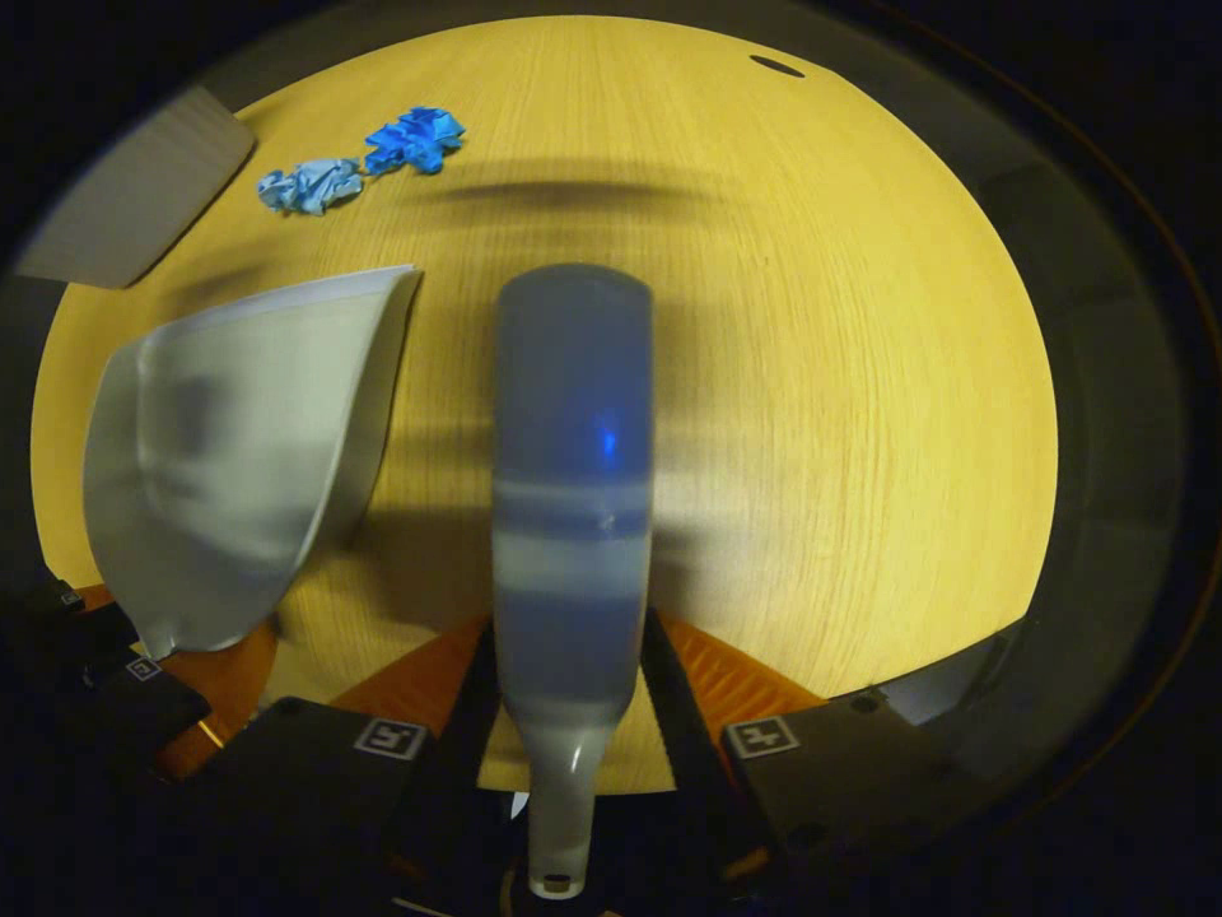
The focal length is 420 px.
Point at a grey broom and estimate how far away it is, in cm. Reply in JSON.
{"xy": [573, 433], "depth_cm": 8.1}
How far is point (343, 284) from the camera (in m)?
0.125
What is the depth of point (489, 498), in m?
0.134
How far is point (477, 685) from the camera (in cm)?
10.2
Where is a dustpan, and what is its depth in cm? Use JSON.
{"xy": [233, 446], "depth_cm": 13.7}
